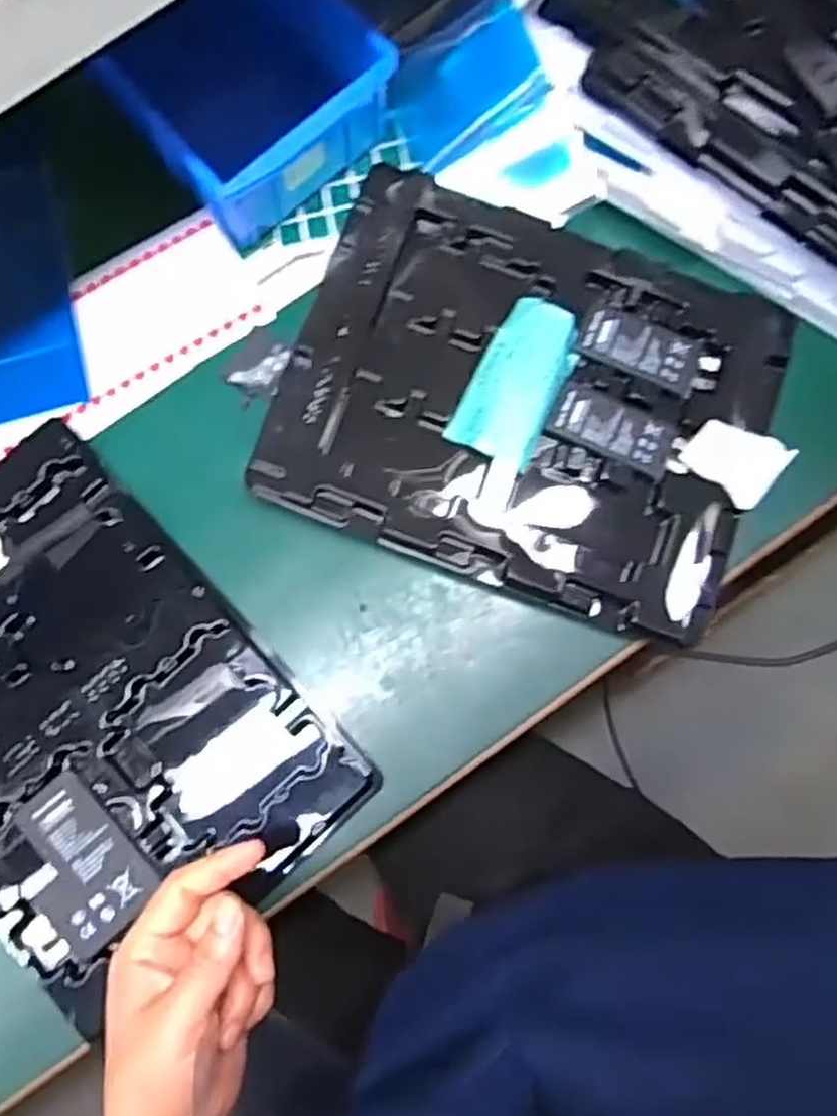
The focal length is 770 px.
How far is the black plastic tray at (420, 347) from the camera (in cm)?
45.8
